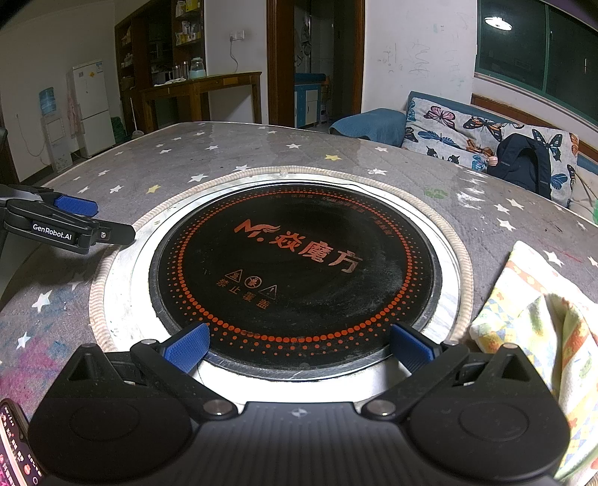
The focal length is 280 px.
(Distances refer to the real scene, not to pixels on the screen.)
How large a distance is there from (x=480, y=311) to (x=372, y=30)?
1922 mm

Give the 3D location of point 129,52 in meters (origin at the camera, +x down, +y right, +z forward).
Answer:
(-3.247, -2.687, 2.765)

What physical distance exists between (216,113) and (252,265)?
266.6cm

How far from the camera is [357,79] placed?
1.566 metres

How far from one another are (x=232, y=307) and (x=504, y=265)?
0.711 ft

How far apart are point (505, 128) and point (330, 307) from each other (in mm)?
1579

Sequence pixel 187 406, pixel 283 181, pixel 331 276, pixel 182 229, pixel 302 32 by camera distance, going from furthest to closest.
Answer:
pixel 302 32
pixel 283 181
pixel 182 229
pixel 331 276
pixel 187 406

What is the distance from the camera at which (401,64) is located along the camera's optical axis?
135.6 cm

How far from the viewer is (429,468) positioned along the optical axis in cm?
3.6

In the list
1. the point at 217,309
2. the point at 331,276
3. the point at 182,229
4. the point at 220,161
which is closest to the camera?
the point at 217,309

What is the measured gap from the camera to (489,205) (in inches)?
10.77

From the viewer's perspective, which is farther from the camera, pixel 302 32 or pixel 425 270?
pixel 302 32

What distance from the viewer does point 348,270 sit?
0.191m

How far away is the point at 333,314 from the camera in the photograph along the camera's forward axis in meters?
0.161

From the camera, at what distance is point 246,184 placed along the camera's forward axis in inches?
11.72

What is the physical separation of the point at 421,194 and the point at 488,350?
0.203 m

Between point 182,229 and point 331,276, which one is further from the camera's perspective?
point 182,229

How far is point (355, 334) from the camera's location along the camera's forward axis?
15.0cm

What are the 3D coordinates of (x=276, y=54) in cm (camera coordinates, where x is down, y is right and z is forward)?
(-160.2, -20.4, 172.8)

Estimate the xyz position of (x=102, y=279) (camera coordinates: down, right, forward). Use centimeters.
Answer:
(1.4, -15.3, 17.3)

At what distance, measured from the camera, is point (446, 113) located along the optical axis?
1.242 metres

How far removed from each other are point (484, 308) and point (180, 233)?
239 millimetres

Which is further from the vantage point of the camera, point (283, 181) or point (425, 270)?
point (283, 181)
